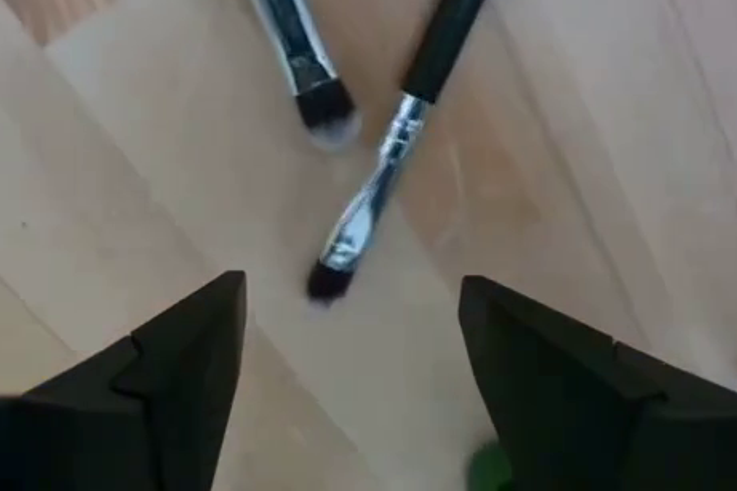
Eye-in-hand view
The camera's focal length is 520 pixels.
If I wanted my jaws lined up with the brush at (333,277), how far would I slide sideways? left 0.2 in
How far away along the pointing direction is the brush at (333,277) from the gripper fingertips? 0.5 in
